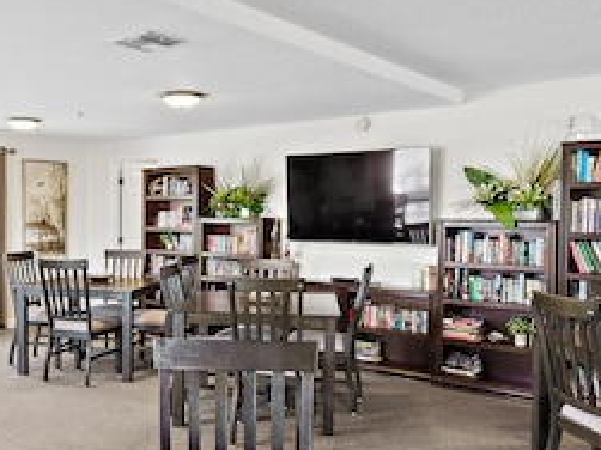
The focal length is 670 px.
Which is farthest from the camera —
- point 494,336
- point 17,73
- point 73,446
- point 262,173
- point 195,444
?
point 262,173

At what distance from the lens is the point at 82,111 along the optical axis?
588 centimetres

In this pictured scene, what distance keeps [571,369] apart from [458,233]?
8.38 ft

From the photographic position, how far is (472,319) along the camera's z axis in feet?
18.2

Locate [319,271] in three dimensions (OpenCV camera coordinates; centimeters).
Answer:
(15, 46, 658)

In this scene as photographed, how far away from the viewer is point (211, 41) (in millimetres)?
3718

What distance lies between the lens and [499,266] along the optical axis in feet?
17.5

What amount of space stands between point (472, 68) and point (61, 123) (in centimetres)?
395

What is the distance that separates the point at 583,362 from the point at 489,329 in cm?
254

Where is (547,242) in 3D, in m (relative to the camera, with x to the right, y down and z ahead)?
(1.74, 0.14, 5.12)

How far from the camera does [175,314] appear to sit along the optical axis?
13.4 feet

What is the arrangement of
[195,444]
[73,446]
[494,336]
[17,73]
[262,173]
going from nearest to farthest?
[195,444] → [73,446] → [17,73] → [494,336] → [262,173]

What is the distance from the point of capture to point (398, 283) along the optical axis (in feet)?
20.0

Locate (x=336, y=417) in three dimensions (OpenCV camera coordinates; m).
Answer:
(0.21, 1.27, 4.44)

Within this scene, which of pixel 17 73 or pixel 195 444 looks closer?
pixel 195 444

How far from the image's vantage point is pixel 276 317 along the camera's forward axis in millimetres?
3929

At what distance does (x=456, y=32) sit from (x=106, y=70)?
7.15 ft

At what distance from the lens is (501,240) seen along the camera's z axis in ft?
17.8

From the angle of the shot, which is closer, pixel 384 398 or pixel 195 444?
pixel 195 444

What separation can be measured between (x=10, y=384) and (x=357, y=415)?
2650 millimetres

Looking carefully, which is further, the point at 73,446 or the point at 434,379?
the point at 434,379

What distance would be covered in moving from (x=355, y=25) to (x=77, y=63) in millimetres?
1727

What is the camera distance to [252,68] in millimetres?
4363
